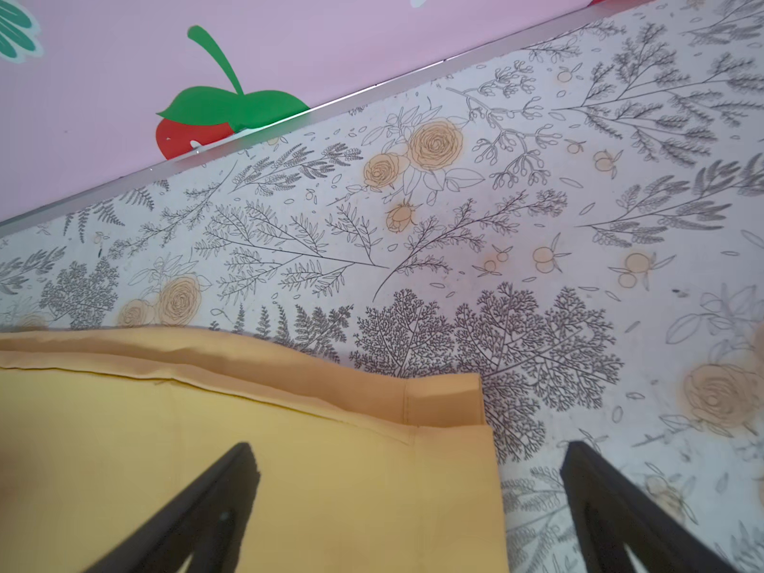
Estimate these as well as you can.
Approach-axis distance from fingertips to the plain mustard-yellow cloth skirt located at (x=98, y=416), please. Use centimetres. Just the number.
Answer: 8.9
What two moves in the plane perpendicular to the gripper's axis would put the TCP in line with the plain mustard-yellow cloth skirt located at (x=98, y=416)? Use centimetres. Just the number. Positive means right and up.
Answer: (-20.8, -8.2)
